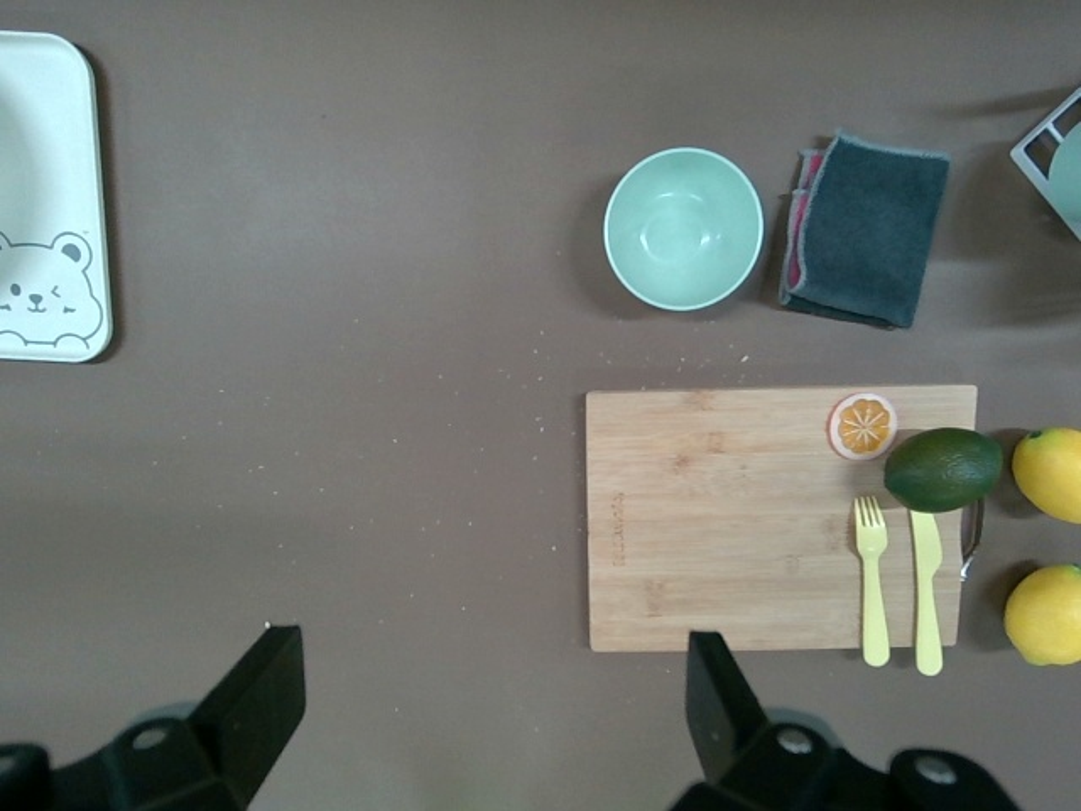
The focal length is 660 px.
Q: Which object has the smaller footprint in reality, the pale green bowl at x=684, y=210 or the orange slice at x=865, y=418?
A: orange slice
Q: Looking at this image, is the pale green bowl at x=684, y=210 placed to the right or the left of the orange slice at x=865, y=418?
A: left
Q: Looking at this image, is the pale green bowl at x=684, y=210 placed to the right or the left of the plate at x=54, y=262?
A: right
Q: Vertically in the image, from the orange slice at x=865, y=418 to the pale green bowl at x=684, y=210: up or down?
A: up
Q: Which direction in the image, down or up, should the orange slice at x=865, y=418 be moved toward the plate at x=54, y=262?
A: up
